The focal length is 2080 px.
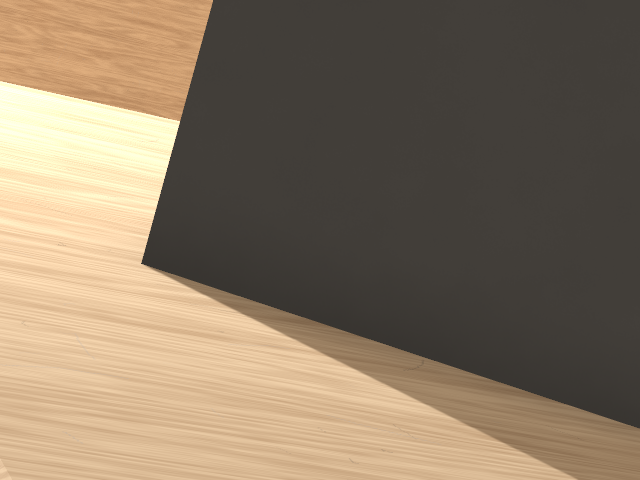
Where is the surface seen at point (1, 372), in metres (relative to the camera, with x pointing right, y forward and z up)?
(-0.100, 0.653, -0.042)

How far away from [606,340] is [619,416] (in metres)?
0.031

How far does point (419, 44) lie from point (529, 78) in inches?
1.80

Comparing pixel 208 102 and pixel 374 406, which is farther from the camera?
pixel 208 102

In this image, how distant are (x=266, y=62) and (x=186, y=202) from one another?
6.7 cm

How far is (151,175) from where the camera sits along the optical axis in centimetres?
106.4

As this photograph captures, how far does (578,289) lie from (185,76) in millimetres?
2978

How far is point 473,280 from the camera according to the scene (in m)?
0.830

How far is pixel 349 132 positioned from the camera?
2.734ft

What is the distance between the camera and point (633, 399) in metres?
0.822

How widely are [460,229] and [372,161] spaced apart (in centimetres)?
4.5

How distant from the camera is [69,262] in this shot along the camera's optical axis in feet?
2.707

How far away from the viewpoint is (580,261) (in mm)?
820

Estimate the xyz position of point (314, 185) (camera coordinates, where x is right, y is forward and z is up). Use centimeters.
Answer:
(-0.2, 83.9, 2.2)

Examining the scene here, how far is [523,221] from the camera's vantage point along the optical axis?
2.699 ft

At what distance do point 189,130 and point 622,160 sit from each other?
0.576ft

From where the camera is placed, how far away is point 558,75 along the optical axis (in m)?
0.813

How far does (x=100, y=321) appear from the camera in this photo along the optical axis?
749mm

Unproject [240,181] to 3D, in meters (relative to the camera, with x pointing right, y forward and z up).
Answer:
(-0.032, 0.845, 0.024)

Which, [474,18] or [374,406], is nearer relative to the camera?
[374,406]
